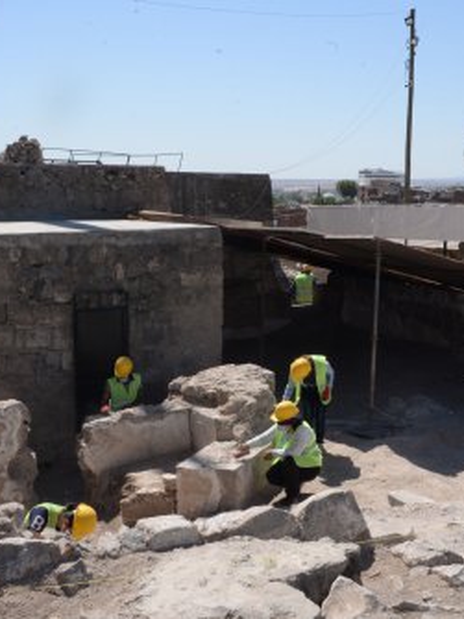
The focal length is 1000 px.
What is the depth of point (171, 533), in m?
5.416
